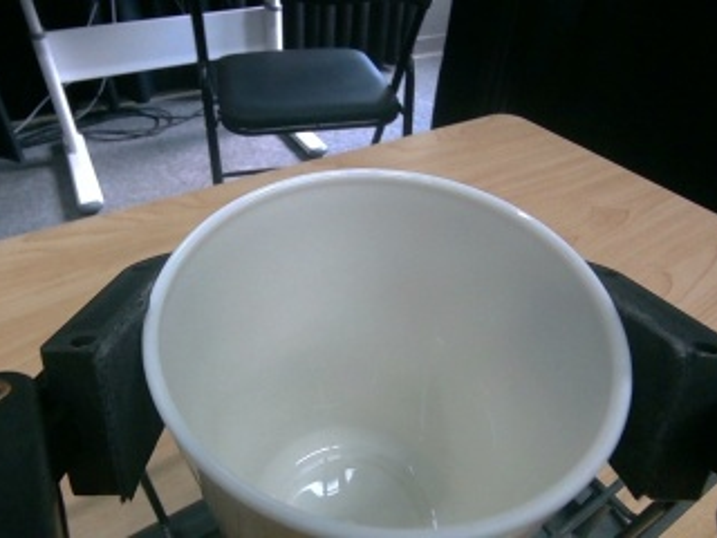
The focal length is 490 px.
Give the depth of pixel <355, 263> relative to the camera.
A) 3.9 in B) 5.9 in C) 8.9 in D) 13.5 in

A

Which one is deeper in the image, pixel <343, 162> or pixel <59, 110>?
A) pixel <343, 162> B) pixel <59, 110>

B

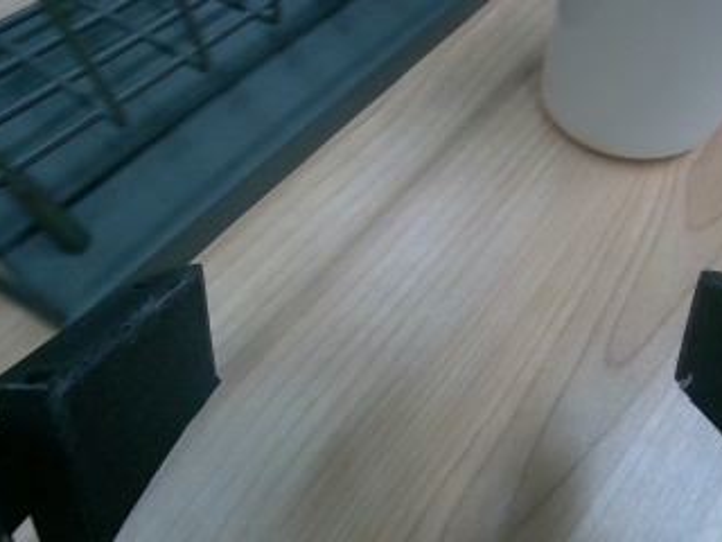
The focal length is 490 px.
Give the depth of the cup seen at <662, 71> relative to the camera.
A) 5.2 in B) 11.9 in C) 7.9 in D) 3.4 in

A

